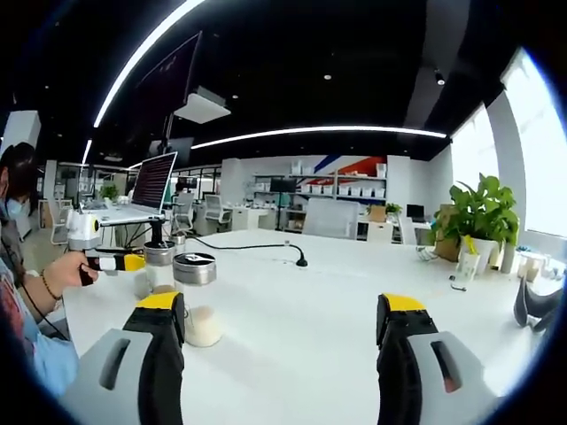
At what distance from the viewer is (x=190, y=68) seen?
442 mm

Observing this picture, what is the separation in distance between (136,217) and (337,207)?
1376 millimetres

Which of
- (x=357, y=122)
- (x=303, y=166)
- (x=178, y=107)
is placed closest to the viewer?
(x=178, y=107)

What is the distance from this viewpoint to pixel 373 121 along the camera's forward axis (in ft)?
10.78

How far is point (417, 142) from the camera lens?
11.982 ft

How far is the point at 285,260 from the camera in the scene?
61.6 centimetres

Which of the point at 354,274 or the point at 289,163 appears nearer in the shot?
the point at 354,274

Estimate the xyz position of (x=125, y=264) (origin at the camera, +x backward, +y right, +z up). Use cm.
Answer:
(-22.3, -26.3, -8.9)

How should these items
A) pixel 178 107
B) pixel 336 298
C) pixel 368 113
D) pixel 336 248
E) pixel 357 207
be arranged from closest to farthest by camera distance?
pixel 336 298 → pixel 178 107 → pixel 336 248 → pixel 357 207 → pixel 368 113

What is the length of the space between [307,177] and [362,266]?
16.156ft

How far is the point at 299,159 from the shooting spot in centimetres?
544.9

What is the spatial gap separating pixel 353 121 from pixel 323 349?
4.21 meters

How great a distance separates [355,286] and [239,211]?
329.7 centimetres

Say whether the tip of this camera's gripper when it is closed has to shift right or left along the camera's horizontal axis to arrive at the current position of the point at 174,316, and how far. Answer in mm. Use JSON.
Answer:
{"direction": "left", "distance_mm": 71}

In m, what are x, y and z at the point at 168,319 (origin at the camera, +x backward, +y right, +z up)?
(-0.071, -0.058, -0.055)

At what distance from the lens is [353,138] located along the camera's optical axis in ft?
14.37

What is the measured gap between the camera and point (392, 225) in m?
2.46

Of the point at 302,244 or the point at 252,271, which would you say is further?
the point at 302,244

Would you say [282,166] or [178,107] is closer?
[178,107]

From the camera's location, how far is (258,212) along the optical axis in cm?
386.6

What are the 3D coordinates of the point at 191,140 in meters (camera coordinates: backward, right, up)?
(-1.765, -0.981, 0.778)

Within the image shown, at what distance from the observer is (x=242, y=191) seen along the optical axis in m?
5.54

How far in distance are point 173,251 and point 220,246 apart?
0.50m

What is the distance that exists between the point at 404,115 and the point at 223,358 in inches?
159.80

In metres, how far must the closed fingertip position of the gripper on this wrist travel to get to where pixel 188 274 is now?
0.12

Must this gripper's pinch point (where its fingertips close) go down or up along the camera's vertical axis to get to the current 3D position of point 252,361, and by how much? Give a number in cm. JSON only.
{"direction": "down", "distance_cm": 12.7}

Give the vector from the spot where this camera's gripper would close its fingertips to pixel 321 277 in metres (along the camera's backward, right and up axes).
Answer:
(-0.348, 0.095, -0.123)
